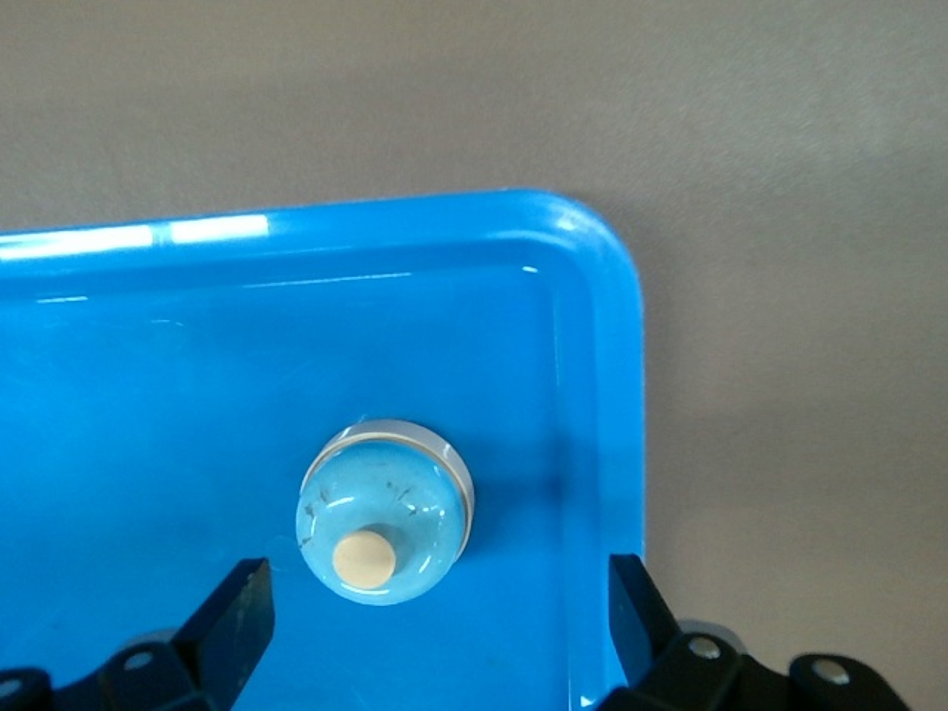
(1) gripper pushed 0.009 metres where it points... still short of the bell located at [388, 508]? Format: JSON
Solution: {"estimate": true}
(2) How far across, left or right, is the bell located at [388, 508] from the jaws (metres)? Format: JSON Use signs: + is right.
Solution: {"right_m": -0.017}
